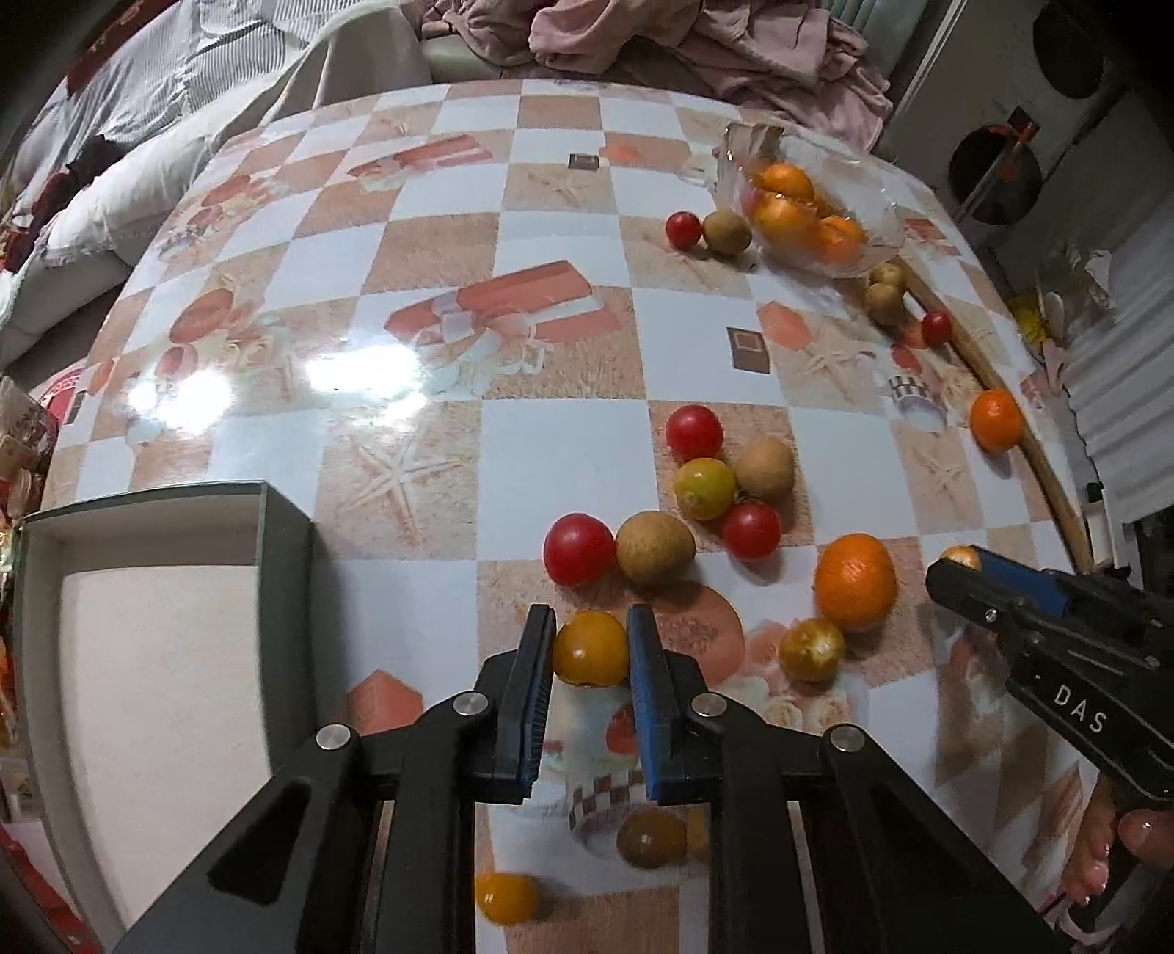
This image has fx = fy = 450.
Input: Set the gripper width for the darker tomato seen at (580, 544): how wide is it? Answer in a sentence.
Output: The real width of the darker tomato seen at (580, 544) is roughly 23 mm.
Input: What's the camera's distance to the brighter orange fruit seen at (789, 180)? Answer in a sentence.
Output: The range from the camera to the brighter orange fruit seen at (789, 180) is 225 mm.
